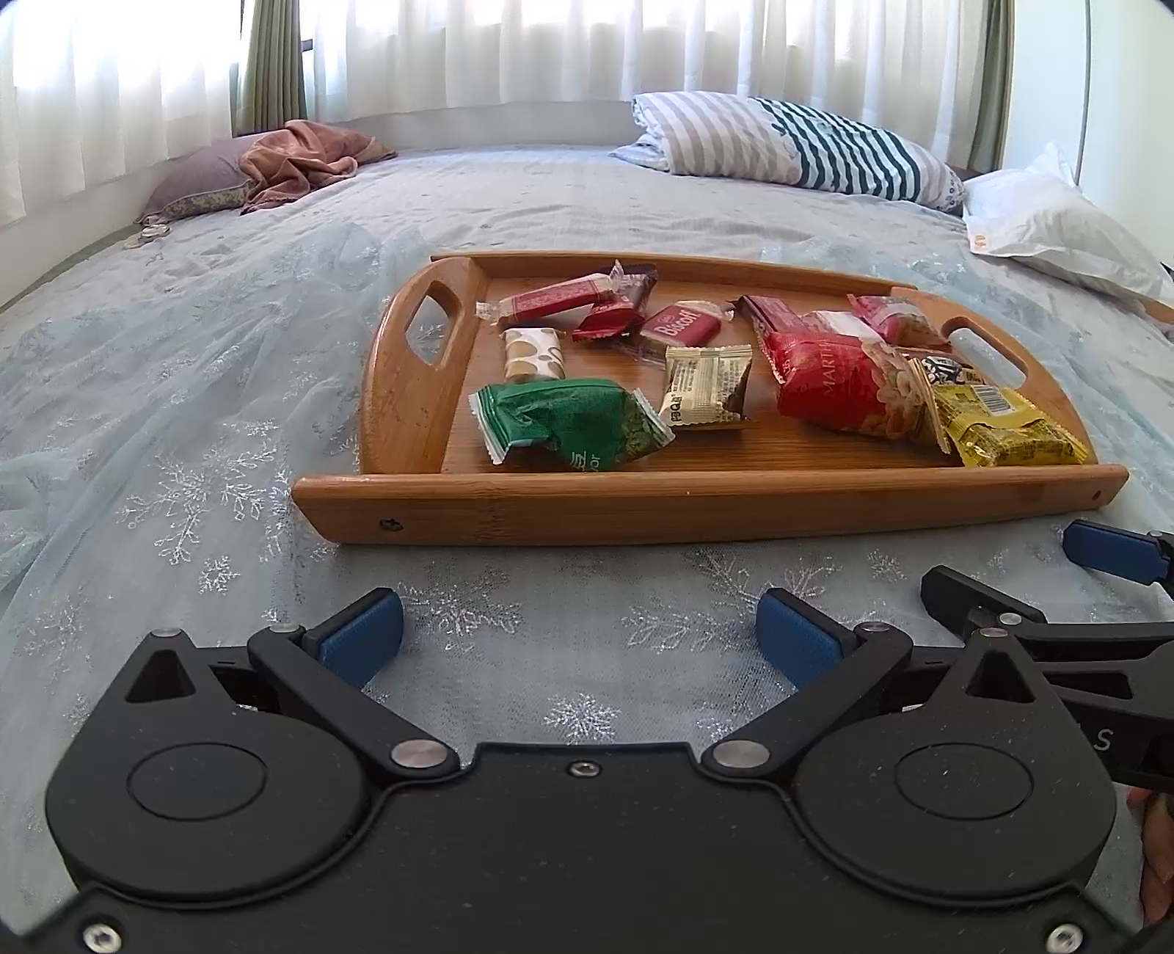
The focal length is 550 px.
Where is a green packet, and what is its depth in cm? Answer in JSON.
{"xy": [596, 425], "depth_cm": 18.5}
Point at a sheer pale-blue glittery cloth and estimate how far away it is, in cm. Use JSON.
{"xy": [181, 376], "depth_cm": 24.8}
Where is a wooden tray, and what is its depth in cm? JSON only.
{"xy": [772, 478], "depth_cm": 16.5}
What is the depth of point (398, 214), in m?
0.604
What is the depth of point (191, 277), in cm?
43.7
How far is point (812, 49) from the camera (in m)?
1.221
